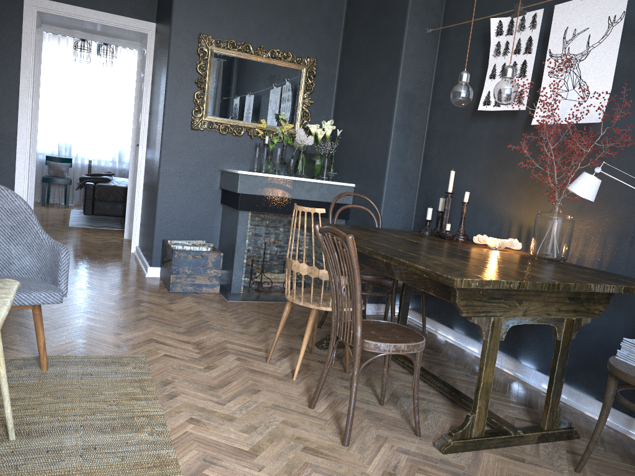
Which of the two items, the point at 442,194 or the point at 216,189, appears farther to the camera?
the point at 216,189

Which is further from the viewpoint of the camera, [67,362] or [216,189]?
[216,189]

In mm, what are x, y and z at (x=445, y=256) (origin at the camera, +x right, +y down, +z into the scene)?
(551, 44, 2366)

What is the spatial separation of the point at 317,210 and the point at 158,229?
2.37 meters

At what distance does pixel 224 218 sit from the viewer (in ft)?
15.4

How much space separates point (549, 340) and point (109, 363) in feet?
7.51

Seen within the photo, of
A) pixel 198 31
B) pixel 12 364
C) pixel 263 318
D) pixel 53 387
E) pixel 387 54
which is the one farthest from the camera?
pixel 198 31

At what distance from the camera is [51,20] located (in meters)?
5.54

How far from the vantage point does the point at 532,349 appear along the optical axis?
3.11 metres

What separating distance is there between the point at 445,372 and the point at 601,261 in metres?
1.00

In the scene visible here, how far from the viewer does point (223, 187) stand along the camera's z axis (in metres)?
4.61

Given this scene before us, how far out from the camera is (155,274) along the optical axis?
4638 mm

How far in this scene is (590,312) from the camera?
7.65ft

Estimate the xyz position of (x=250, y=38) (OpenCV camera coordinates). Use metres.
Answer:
(-0.57, -1.76, 4.64)

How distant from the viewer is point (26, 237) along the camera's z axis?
2.43 meters

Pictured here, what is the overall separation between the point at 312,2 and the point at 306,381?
3.50 metres

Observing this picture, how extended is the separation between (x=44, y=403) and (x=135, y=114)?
479 centimetres

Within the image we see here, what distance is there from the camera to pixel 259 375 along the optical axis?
107 inches

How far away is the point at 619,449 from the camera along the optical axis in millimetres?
2364

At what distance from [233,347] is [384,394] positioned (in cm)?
98

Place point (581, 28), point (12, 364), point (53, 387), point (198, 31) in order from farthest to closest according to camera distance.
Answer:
point (198, 31)
point (581, 28)
point (12, 364)
point (53, 387)

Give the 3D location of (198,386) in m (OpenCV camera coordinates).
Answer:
(-0.54, 0.63, 2.48)

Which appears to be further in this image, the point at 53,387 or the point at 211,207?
the point at 211,207
